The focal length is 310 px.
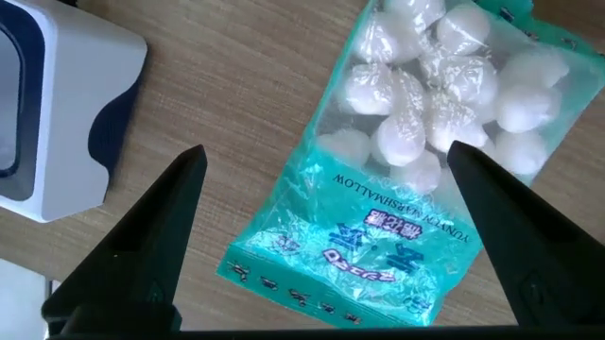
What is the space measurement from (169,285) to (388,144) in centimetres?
11.1

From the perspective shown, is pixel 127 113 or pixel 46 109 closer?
pixel 46 109

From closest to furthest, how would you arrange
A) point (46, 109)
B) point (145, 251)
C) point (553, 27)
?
point (145, 251)
point (46, 109)
point (553, 27)

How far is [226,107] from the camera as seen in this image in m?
0.189

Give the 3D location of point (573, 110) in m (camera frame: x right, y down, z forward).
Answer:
(0.136, -0.029, 0.154)

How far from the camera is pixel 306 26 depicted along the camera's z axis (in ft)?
0.582

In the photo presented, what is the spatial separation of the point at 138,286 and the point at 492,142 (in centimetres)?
16.0

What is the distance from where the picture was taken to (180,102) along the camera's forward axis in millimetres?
190

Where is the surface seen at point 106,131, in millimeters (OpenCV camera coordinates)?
(-109, -21, 173)

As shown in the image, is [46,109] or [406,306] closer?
[46,109]

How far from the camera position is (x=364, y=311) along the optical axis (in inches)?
7.77

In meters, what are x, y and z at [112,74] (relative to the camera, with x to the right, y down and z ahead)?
(-0.096, -0.049, 0.158)

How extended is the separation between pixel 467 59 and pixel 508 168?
0.059 metres

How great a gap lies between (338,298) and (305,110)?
120mm

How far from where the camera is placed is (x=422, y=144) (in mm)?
150

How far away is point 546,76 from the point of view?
0.149m

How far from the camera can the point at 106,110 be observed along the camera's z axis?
0.165 metres

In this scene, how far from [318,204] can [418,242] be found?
0.188 ft

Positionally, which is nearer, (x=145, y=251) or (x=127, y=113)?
(x=145, y=251)

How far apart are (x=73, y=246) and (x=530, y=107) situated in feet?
0.958

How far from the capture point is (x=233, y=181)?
0.199 m

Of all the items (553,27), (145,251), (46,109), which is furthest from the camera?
(553,27)

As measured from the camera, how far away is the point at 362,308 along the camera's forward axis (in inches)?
7.76
